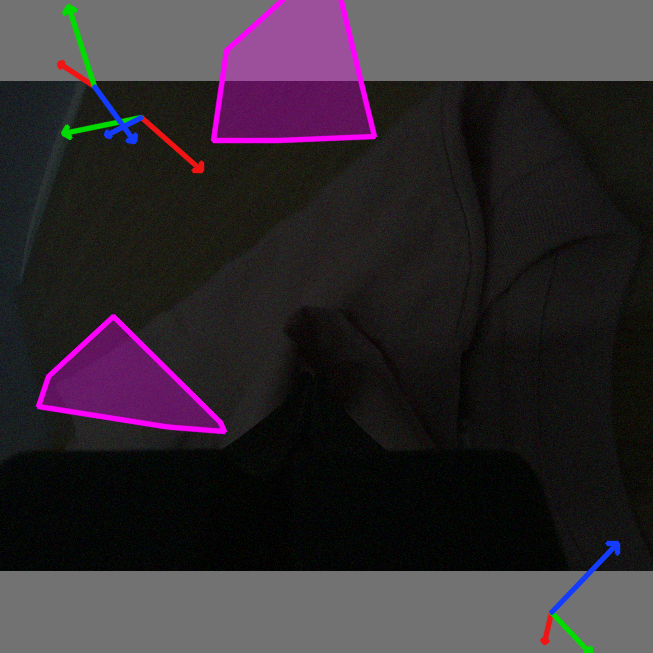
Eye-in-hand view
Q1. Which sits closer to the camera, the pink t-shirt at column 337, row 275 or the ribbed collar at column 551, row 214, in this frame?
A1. The ribbed collar is nearer.

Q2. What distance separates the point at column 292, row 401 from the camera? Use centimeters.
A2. It's about 11.3cm away.

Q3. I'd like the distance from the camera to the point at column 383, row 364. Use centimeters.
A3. 15.0cm, roughly.

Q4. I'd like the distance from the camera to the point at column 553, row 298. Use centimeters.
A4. The camera is 11.4cm from the point at column 553, row 298.

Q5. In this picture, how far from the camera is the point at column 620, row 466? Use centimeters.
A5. That's 11.0cm.

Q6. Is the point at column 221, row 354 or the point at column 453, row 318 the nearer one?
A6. Pretty sure it's the point at column 453, row 318.

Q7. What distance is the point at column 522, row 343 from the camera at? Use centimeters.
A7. 12.1cm from the camera.

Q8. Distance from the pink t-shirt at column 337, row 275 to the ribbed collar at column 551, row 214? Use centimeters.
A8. approx 8.1cm

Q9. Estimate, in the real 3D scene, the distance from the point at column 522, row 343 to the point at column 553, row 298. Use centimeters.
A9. approx 1.6cm

